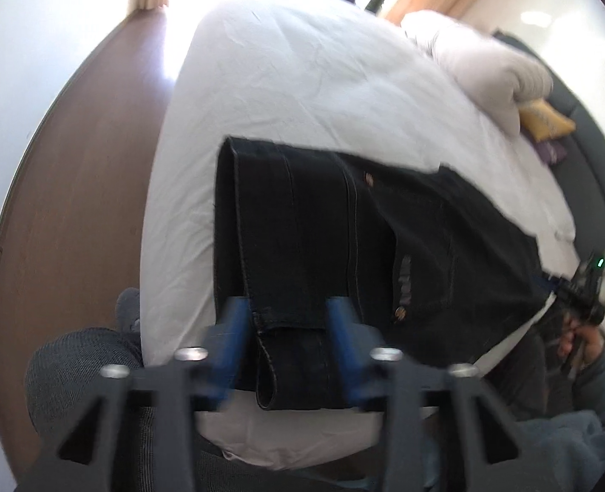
In this picture, how far from the camera is the brown wood floor @ (83,218), in millimetres?

591 mm

Need depth of the spot at pixel (426,401) from the camera. Measure in millimetres.

63 mm

What's the distance between the brown wood floor @ (83,218) and the spot at pixel (475,325), in millimetres?

943 mm

What is the depth value of the spot at pixel (413,183), in millimetres?

243 mm

Estimate the camera's range to the spot at pixel (214,294). Measure in millimetres.

154 mm

Along the viewing direction, how far away is the spot at pixel (228,147), in millimetres?

165 mm

Tell me the distance between the camera and the spot at pixel (475,325). Measure in millimetres.

237 mm

